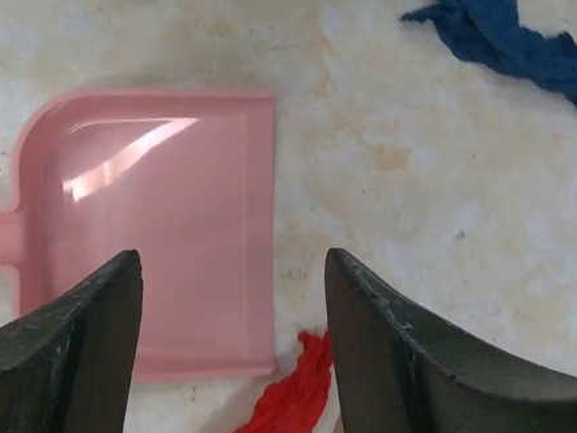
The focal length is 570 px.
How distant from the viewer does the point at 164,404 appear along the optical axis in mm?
295

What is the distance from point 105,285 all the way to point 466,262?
240mm

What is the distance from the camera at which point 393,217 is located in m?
0.311

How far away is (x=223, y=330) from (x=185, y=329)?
20 millimetres

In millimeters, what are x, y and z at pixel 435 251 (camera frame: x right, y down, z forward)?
(79, 19, 316)

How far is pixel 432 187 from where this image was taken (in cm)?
31.4

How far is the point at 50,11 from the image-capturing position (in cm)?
27.7

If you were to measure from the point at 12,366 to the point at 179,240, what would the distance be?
21.7 centimetres

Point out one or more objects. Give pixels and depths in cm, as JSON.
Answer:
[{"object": "pink dustpan", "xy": [151, 206], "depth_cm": 28.9}, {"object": "dark blue scrap", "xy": [510, 39], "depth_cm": 28.7}, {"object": "red scrap", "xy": [275, 421], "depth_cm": 28.2}]

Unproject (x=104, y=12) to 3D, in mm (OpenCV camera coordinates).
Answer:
(-95, -106, 281)

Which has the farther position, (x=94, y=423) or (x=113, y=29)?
(x=113, y=29)

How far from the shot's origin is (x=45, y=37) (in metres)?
0.277

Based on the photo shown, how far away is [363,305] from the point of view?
0.386 feet

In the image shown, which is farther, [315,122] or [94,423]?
[315,122]

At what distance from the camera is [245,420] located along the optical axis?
30.2cm

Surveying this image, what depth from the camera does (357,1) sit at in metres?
0.302

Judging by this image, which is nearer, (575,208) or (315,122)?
(315,122)

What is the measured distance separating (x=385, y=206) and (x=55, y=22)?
0.648ft
